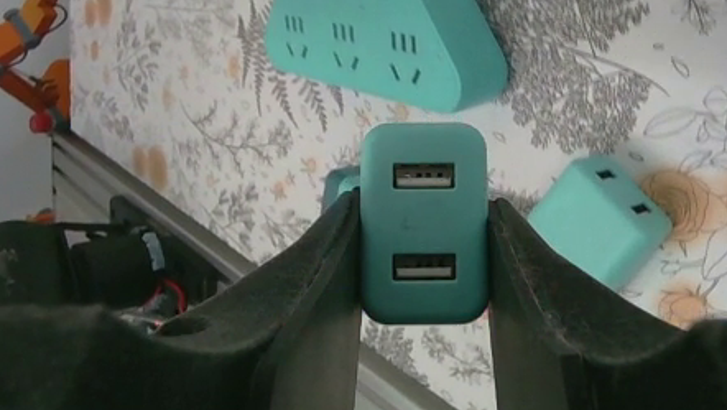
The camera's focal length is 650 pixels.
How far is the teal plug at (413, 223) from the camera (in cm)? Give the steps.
Physical size ≈ 2.4 cm
Opposite edges: (362, 223), (486, 223)
Size in the image = 486 − 362 = 124 px
Distance = focal length × physical size / size in the image = 650 × 2.4 / 124 = 12.6 cm
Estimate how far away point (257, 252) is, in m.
0.451
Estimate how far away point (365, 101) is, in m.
0.355
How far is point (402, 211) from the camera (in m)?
0.128
